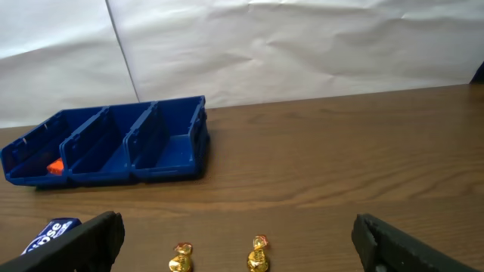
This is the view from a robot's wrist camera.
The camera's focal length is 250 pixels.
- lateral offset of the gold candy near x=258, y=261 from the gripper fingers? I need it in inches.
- Best guess: 0.6 inches right.
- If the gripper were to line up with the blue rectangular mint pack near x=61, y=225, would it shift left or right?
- From what I can see, left.
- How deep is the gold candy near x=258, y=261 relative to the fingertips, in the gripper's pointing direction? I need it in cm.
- Around 8.8 centimeters forward.
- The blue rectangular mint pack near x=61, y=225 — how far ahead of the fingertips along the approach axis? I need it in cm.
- About 14.0 centimeters, forward only.
